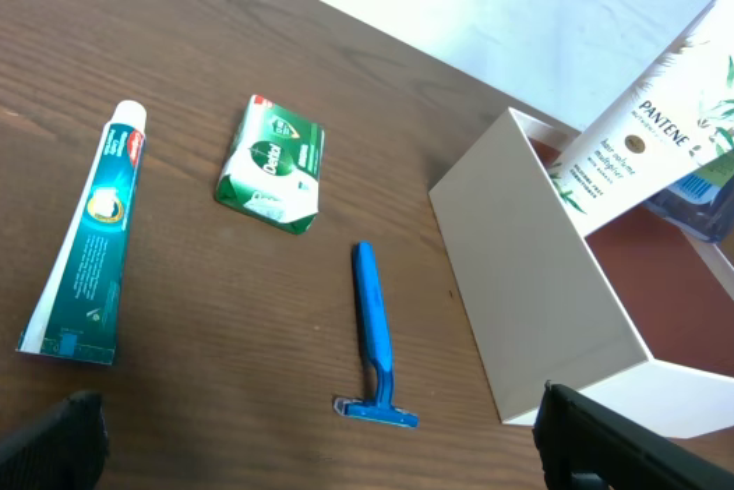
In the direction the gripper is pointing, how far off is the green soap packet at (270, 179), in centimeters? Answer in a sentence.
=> In the pointing direction, the distance still to close between the jaws and the green soap packet at (270, 179) is 17.7 centimeters.
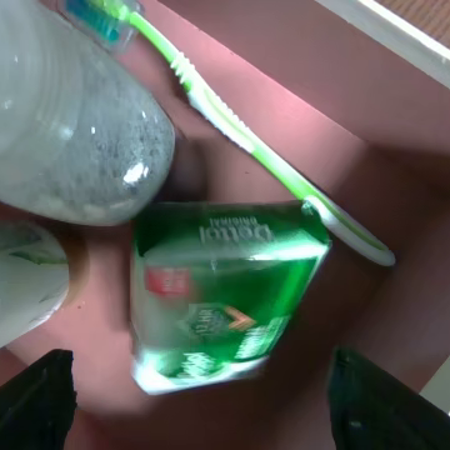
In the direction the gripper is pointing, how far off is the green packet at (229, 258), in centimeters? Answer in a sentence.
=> In the pointing direction, the distance still to close between the jaws and the green packet at (229, 258) is 3.6 centimeters.
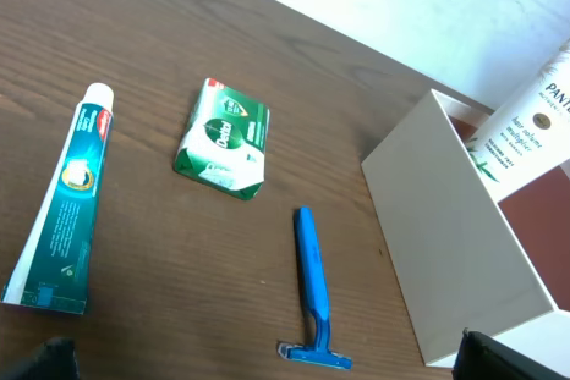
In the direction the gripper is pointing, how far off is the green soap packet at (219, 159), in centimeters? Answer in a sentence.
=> In the pointing direction, the distance still to close between the jaws and the green soap packet at (219, 159) is 17.3 centimeters.
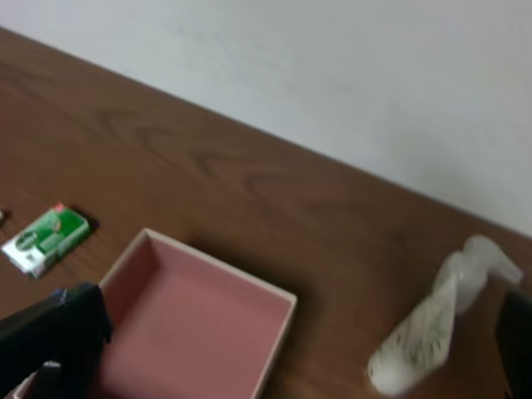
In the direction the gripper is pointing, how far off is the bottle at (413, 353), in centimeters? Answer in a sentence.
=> In the pointing direction, the distance still to close between the jaws and the bottle at (413, 353) is 17.5 centimeters.
